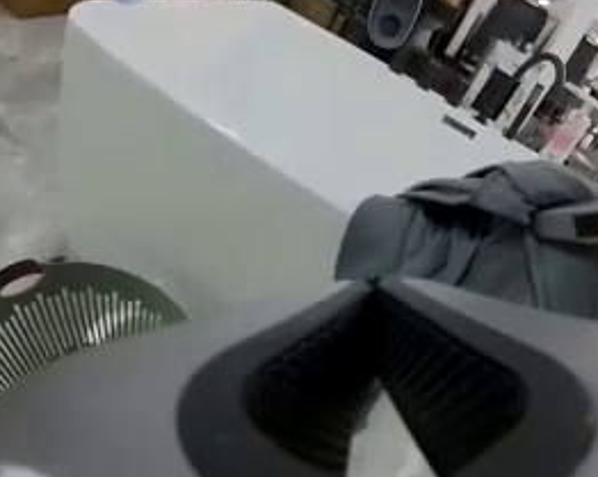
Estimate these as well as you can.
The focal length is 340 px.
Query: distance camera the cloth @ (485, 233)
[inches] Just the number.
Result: 11.2
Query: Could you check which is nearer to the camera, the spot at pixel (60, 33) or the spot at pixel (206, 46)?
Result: spot at pixel (206, 46)
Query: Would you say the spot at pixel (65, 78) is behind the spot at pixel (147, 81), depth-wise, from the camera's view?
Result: yes
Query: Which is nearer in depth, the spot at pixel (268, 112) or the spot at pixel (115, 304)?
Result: spot at pixel (268, 112)
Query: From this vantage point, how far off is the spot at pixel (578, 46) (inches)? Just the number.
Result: 88.8
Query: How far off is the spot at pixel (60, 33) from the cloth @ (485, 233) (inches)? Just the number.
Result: 73.6
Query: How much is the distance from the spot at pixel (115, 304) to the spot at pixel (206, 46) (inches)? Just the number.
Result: 18.1
